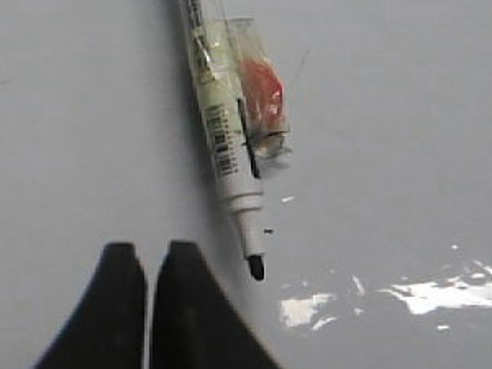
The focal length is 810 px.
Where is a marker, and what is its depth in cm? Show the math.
Location: (212, 66)
Edge pixels: (195, 95), (240, 85)
Apparent span = √((240 − 195)² + (95 − 85)²) = 46 px
True span ≈ 1.6 cm
Depth = focal length × true span ÷ apparent span = 810 × 1.6 ÷ 46 = 28.2 cm
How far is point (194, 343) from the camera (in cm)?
8.5
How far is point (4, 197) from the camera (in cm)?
29.2
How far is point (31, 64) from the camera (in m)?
0.31
